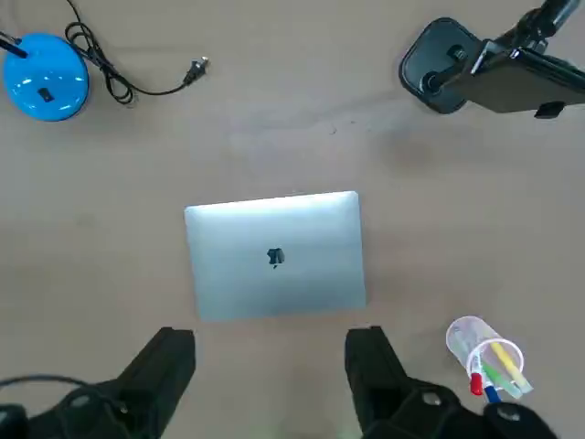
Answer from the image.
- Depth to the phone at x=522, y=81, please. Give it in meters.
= 0.263
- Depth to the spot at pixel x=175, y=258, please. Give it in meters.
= 0.639
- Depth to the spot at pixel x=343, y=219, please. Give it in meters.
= 0.615
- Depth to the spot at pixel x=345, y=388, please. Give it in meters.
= 0.671
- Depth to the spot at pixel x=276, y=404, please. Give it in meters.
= 0.677
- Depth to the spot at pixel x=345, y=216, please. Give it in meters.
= 0.614
